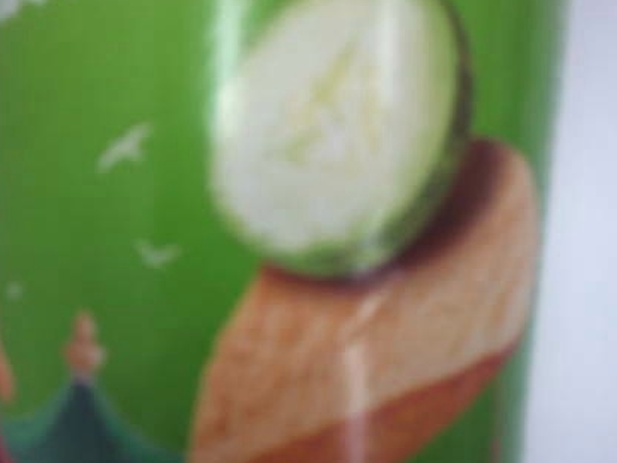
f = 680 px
Can you measure the spot at (117,171) to the spot at (595,58) in metres? Digits only.
0.189

Can you measure the spot at (12,321) to the spot at (396,238) in metres? Digits only.
0.035

Can you measure the spot at (283,12) to the spot at (580,454) in metres? Digits only.
0.177

Which is the more faraway one, the spot at (580,454) or the spot at (117,171)?
spot at (580,454)

is the spot at (283,12) nearer to camera compared to the spot at (595,58)
(yes/no)
Yes.

For this image, determine the depth of the spot at (572,374). Answer in metres. Digits only.
0.194

